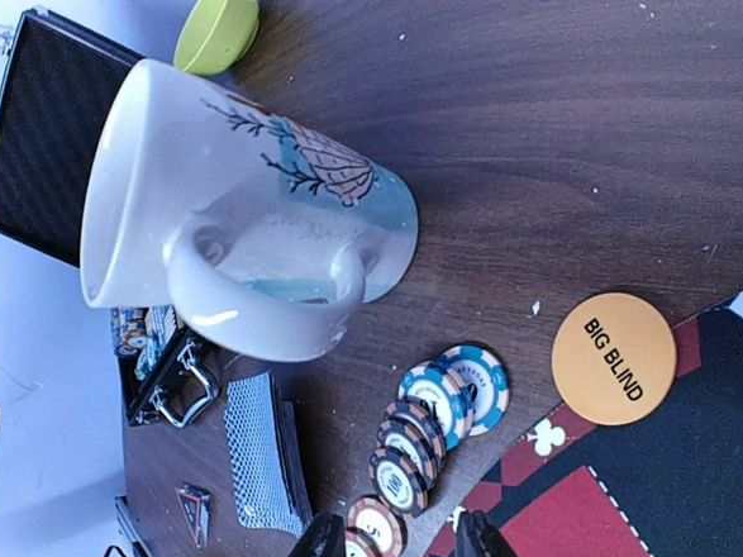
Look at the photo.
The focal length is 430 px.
If the image were cropped to keep only x >= width / 2, would the white patterned mug be cut out?
Options: yes | no
yes
In a 1x2 grid whose cells are indexed by increasing x, which cell contains the white patterned mug, column 0 or column 1?
Options: column 0 | column 1
column 0
To centre the green bowl @ (219,31) in a zoomed-in view, which direction should the image itself be dragged, right or left?
Options: left | right
right
